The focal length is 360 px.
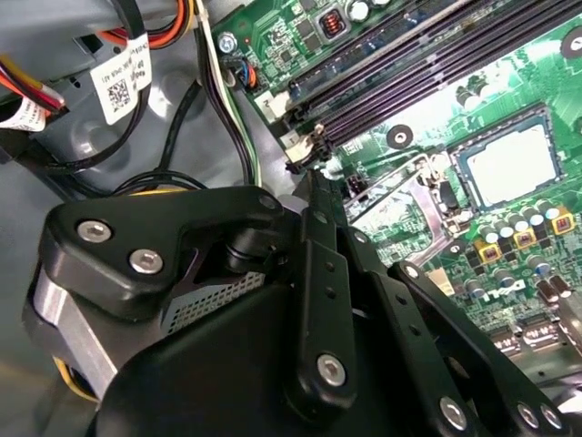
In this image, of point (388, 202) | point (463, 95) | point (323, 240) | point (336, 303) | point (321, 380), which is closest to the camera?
point (321, 380)

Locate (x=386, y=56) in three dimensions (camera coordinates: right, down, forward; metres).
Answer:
(0.038, -0.063, 0.141)

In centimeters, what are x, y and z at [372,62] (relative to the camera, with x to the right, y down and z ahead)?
(3.3, -6.2, 14.3)

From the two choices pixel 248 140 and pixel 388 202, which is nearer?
pixel 248 140

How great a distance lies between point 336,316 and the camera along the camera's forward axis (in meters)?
0.078

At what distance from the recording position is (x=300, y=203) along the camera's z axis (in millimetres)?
135

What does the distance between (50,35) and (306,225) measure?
7.7 centimetres

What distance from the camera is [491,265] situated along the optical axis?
0.204m

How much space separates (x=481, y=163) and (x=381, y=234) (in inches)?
2.38

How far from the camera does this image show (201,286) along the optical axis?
100 millimetres

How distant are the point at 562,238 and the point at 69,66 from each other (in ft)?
0.839

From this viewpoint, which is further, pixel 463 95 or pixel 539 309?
pixel 539 309

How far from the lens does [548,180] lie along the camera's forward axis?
16.9cm

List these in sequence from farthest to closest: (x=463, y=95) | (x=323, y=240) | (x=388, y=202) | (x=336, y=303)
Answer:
1. (x=388, y=202)
2. (x=463, y=95)
3. (x=323, y=240)
4. (x=336, y=303)

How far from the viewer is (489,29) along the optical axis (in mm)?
137

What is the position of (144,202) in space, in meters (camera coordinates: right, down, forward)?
(-0.035, -0.003, 0.086)

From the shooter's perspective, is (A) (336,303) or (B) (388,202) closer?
(A) (336,303)

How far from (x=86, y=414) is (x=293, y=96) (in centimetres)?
15.0

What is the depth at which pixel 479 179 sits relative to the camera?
16.9 cm

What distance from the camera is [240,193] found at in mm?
110

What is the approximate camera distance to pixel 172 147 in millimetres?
180

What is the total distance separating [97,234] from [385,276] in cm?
7.5

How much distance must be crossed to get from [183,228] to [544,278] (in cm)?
21.4
